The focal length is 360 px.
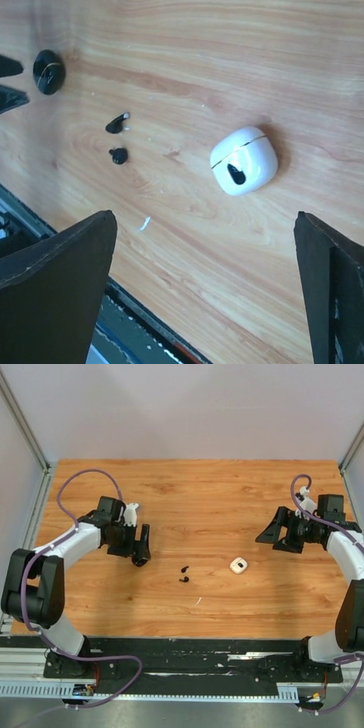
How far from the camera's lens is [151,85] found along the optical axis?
34.2 centimetres

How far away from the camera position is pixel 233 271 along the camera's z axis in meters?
0.317

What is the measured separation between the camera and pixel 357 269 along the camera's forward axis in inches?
3.13

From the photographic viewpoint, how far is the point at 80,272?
114 mm

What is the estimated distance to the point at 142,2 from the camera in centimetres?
32.5

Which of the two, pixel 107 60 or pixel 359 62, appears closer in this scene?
pixel 359 62

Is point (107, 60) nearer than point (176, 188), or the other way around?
point (176, 188)

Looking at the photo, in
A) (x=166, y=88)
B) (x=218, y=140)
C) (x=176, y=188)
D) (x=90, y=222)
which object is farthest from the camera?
(x=176, y=188)

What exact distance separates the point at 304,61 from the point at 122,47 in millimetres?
202

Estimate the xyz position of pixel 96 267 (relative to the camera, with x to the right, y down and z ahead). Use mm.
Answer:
(-29, 30, 127)

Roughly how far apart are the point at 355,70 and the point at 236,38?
9.4 centimetres

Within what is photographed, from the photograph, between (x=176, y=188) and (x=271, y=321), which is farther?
(x=176, y=188)

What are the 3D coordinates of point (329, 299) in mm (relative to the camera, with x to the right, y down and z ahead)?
(42, 33, 98)

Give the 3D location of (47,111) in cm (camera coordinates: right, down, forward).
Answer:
(-18.7, -9.8, 51.4)

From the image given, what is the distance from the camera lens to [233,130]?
282 millimetres

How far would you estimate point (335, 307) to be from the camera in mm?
92

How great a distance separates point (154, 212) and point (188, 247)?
57 mm

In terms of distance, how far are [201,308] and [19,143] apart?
0.430 meters

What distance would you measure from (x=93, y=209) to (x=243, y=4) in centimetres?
32.2

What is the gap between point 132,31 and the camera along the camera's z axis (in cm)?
34.4

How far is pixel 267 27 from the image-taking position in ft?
0.786

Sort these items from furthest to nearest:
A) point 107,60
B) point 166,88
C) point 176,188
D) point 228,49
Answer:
point 107,60 > point 176,188 > point 166,88 > point 228,49
